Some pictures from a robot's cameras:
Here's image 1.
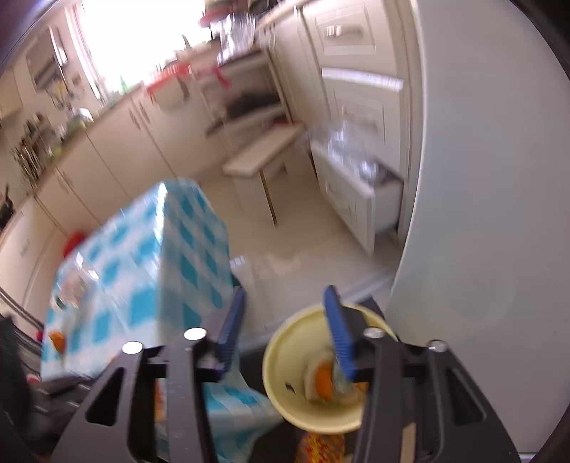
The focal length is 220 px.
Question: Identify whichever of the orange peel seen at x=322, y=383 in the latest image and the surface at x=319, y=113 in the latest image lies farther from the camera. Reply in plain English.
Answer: The surface at x=319, y=113 in the latest image, it's more distant.

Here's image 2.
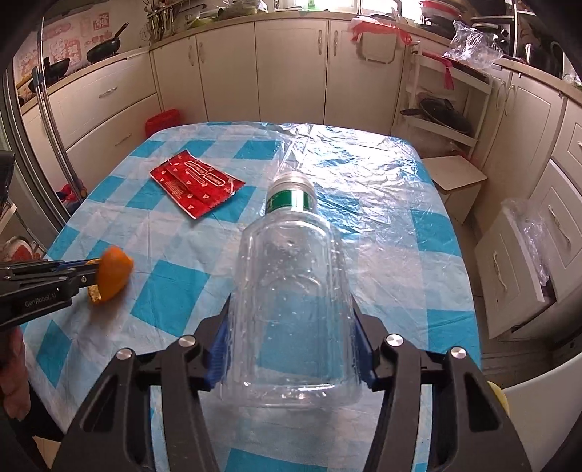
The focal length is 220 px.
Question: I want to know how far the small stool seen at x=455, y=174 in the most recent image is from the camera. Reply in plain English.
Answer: That's 58.2 centimetres.

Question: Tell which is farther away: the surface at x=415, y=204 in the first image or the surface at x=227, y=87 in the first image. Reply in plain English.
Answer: I'd go with the surface at x=227, y=87 in the first image.

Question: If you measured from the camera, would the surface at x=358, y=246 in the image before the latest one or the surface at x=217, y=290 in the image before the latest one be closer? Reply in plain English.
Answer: The closer one is the surface at x=217, y=290 in the image before the latest one.

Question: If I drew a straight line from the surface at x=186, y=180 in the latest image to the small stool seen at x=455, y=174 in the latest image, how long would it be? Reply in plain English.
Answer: Around 77.6 centimetres.

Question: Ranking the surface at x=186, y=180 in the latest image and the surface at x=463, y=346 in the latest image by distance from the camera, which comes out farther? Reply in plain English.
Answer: I'd go with the surface at x=186, y=180 in the latest image.

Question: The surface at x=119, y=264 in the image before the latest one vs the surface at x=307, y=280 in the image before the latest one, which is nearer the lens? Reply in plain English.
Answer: That's the surface at x=119, y=264 in the image before the latest one.

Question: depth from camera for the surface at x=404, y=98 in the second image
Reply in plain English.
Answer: Close to 82.4 centimetres.

